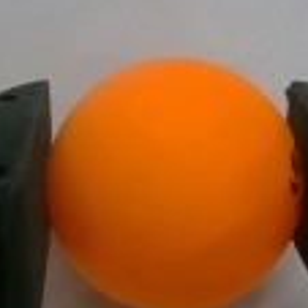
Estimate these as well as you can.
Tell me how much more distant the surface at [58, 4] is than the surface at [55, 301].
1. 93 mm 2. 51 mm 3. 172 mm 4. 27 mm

4.

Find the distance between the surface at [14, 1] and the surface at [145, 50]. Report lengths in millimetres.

31 mm

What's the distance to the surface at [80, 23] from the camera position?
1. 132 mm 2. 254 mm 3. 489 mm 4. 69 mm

1.

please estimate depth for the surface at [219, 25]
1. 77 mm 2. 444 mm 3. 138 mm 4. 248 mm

3.

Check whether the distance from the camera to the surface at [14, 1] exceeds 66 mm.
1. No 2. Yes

2.

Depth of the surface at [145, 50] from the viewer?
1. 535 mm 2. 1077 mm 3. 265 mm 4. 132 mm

4.

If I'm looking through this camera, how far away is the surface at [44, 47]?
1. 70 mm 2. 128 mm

2.

